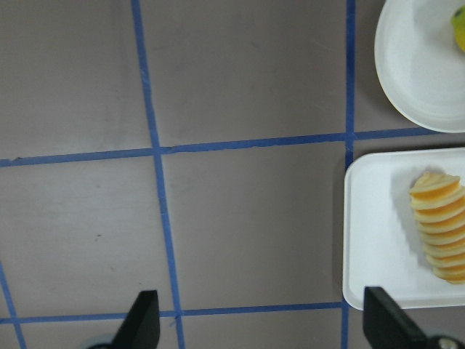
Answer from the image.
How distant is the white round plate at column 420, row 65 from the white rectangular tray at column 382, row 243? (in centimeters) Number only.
21.0
